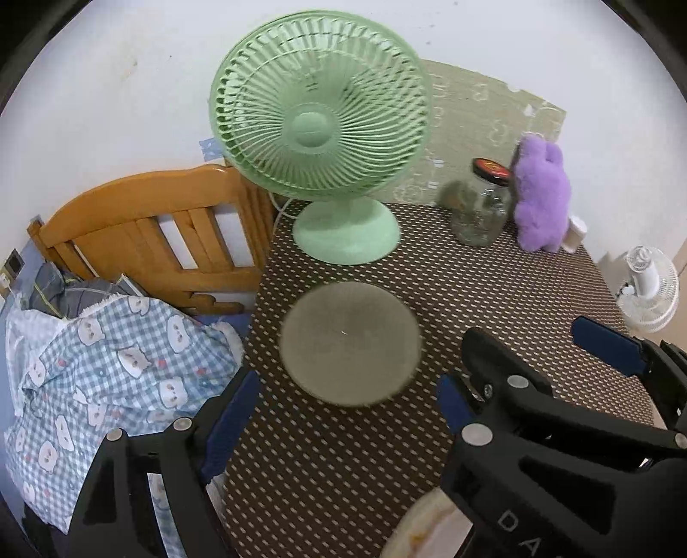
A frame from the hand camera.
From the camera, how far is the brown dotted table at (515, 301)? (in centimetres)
34.1cm.

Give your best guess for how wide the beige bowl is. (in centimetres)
That'd be about 12.6cm.

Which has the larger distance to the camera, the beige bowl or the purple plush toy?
The purple plush toy is the more distant one.

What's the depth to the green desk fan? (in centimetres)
Looks like 18.5cm.

